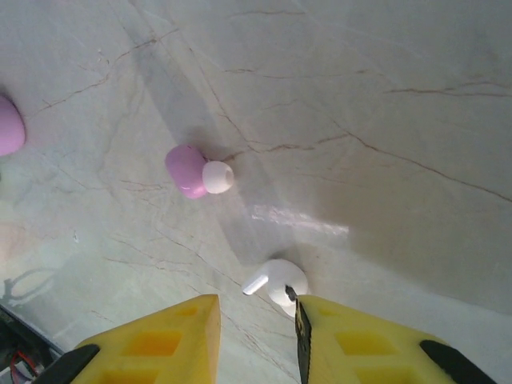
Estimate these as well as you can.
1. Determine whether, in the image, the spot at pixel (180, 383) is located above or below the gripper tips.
Below.
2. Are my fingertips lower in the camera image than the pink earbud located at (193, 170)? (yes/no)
Yes.
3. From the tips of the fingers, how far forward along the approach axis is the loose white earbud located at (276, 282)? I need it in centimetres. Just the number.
2.4
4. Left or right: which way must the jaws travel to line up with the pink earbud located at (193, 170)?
left
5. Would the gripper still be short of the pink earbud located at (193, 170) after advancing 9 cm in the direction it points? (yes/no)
No.
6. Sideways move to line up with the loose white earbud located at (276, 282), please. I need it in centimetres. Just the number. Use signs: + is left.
-0.8
